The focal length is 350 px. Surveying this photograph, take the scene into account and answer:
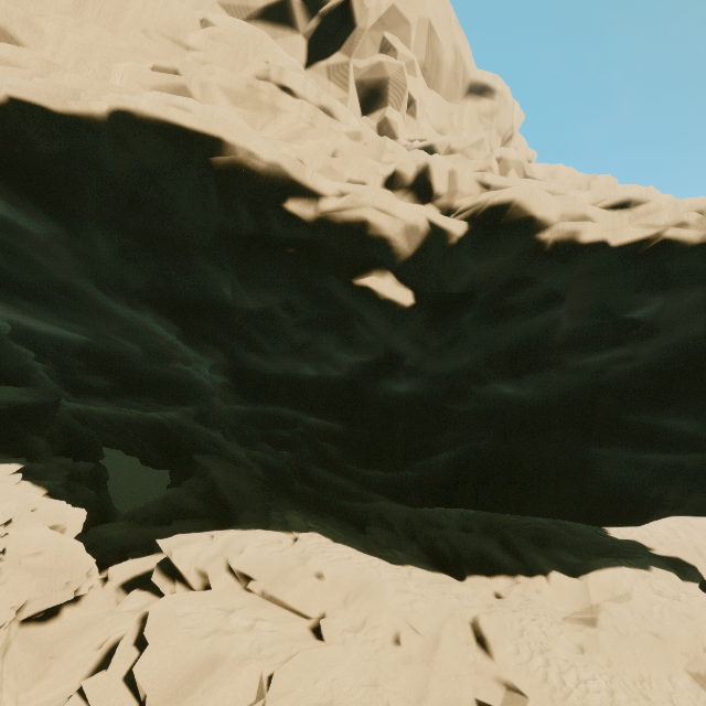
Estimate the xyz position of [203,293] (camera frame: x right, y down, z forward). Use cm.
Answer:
(-342, -135, 809)

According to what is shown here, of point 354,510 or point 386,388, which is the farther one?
point 354,510

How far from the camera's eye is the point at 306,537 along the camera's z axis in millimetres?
8586

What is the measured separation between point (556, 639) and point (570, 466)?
5.31 meters

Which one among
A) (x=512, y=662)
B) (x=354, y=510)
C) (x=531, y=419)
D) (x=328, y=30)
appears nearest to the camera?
(x=512, y=662)

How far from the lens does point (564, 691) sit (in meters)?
5.12

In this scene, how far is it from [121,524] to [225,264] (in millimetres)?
9493

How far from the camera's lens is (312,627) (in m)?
6.45

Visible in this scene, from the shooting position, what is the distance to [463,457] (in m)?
11.3

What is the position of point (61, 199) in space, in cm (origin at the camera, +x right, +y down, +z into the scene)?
(-550, -290, 666)

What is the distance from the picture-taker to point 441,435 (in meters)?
10.1

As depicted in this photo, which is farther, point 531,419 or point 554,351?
point 531,419

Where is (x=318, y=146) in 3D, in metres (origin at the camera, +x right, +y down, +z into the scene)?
(-0.89, -5.29, 9.03)

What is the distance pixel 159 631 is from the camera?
5.16 meters

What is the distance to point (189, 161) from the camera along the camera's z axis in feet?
20.2

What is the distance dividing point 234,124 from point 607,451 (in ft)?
40.7

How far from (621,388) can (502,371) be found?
314 cm

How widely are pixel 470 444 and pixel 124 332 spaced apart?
1064cm

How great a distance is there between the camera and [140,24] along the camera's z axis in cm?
970

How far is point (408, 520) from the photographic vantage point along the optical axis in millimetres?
13172

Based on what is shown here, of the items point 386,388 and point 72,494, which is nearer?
point 386,388

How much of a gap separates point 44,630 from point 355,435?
277 inches

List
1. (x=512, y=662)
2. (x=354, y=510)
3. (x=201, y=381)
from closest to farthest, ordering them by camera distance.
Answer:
(x=512, y=662), (x=201, y=381), (x=354, y=510)
